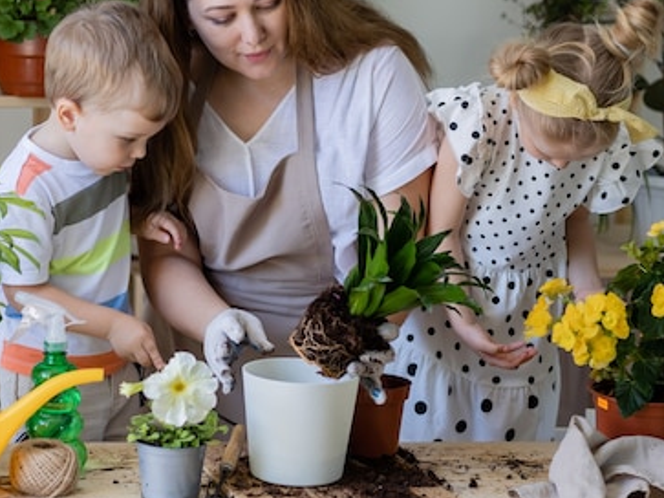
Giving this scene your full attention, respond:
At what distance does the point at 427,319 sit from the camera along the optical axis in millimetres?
2129

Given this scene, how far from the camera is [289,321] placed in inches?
83.5

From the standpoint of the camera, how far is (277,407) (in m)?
1.55

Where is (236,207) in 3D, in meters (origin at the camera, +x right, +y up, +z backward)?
(-0.14, 0.06, -2.04)

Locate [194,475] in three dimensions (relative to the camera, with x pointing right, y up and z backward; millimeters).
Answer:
(-145, -239, -1516)

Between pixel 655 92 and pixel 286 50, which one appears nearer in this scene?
pixel 286 50

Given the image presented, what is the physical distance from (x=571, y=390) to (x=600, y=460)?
1.30m

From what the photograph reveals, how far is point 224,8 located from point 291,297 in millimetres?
455

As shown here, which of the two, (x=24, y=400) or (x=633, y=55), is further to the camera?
(x=633, y=55)

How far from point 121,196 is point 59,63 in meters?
0.22

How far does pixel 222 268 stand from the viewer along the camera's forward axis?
2.11 meters

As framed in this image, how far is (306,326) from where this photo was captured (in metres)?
1.59

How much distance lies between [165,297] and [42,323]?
468mm

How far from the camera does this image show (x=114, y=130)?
186 cm

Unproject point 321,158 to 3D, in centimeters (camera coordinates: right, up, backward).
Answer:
(-2, 13, -207)

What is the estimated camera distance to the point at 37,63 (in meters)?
2.37

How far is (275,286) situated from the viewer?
6.95 ft

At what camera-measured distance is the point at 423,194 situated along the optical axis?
6.77ft

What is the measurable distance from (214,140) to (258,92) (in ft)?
0.31

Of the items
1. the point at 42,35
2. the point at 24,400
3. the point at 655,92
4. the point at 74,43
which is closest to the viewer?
the point at 24,400

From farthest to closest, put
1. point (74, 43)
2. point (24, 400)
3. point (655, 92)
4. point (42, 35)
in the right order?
1. point (655, 92)
2. point (42, 35)
3. point (74, 43)
4. point (24, 400)

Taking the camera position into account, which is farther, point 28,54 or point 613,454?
point 28,54

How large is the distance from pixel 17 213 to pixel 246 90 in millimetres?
406
